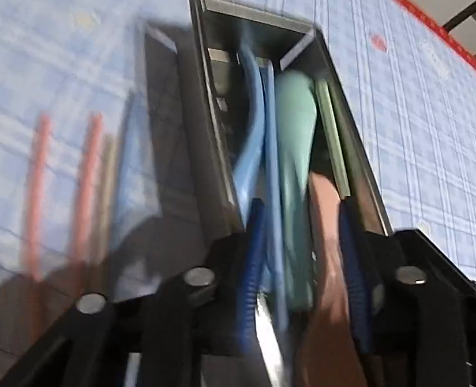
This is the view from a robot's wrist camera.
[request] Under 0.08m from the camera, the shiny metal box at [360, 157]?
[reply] no
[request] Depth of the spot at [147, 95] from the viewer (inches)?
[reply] The camera is 7.3in from the spot at [147, 95].
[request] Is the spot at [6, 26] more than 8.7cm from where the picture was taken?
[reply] yes
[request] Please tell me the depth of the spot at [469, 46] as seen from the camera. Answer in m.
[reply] Around 1.248m.
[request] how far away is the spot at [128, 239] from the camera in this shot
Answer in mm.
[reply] The camera is 159mm from the spot at [128, 239].
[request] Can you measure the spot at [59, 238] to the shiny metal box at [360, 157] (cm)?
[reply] About 16.1cm apart.
